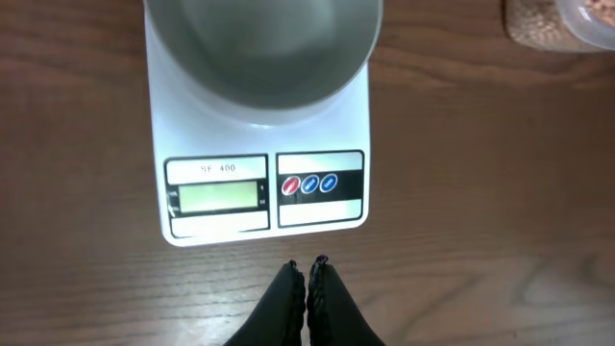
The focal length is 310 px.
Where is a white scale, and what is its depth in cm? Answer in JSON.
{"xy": [265, 179], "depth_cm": 22.2}
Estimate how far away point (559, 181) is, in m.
0.322
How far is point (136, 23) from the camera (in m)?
0.212
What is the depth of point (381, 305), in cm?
27.3
